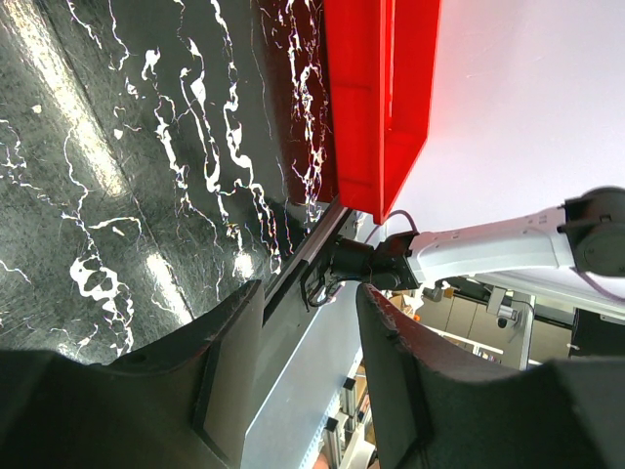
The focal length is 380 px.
**From the camera's point of view, which is nearer: pixel (590, 240) or pixel (112, 292)?**
pixel (112, 292)

**Guess how far pixel (53, 84) is from the lens.**
around 201 mm

**Does the camera see pixel (341, 79) from a shorter distance than pixel (199, 206)?**
nope

**i need the depth for pixel (337, 273)**
around 614 mm

**Tell me how far into the scene pixel (333, 111) sits, measured from the camera.**
around 509 mm

**distance pixel (337, 273) and pixel (112, 292)**
around 392 mm

